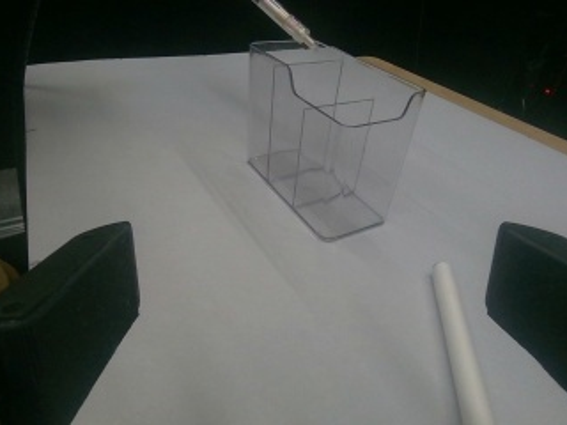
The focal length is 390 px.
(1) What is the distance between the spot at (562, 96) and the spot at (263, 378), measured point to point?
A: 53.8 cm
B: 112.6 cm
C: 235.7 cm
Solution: C
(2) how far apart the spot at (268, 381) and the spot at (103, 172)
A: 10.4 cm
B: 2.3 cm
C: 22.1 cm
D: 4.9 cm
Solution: C
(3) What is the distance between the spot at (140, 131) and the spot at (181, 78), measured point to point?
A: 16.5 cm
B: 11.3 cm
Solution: A
